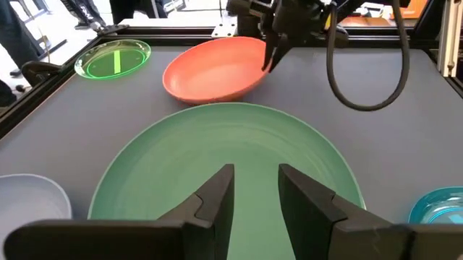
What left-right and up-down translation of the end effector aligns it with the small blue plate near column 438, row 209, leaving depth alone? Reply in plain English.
To face the small blue plate near column 438, row 209 head-on, the hand should translate 20 cm to the right and 10 cm down.
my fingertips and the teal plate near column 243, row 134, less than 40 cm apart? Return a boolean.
true
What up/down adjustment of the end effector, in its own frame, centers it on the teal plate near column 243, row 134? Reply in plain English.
The TCP, moving up or down in the tool frame to center on the teal plate near column 243, row 134, needs to go 6 cm down.
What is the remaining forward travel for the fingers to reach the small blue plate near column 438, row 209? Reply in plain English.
The approach-axis offset between the TCP and the small blue plate near column 438, row 209 is 11 cm.
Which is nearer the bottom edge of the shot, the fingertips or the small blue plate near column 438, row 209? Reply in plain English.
The small blue plate near column 438, row 209 is closer to the bottom edge than the fingertips.
